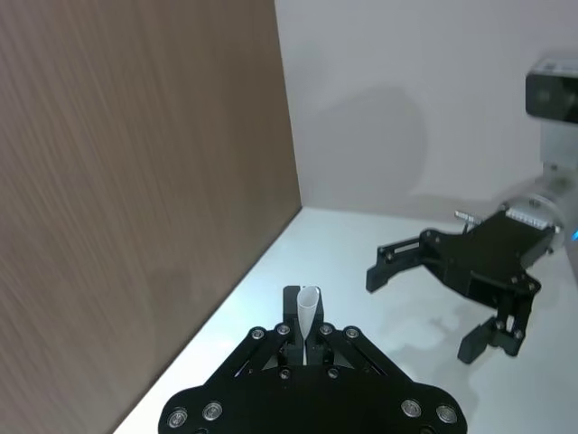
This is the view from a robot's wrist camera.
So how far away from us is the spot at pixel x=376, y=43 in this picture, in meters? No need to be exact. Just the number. 0.61
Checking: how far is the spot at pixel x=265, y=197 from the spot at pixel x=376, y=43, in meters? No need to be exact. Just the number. 0.33
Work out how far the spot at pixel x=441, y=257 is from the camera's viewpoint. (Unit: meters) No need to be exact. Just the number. 0.27
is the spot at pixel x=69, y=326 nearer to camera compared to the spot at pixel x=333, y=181 yes
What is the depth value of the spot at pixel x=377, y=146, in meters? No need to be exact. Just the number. 0.70
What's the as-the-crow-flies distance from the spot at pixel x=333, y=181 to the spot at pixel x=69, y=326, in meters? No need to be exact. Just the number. 0.58
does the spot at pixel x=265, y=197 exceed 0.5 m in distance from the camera yes
